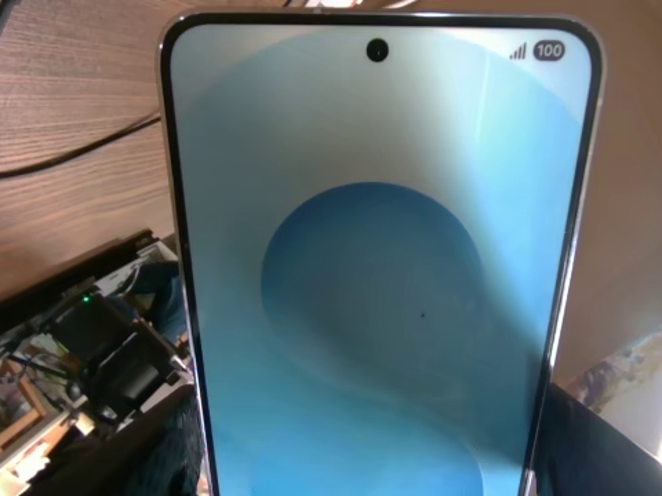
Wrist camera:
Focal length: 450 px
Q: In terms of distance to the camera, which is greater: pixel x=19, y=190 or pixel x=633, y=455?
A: pixel x=19, y=190
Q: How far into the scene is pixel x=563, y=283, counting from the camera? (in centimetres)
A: 8.0 cm
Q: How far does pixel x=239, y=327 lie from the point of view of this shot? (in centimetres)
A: 8.9 cm
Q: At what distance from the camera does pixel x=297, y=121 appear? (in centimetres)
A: 7.4 cm
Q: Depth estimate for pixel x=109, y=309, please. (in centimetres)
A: 50.4 cm
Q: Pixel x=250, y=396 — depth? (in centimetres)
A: 9.3 cm
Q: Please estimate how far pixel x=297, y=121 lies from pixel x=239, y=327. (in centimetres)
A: 4.1 cm
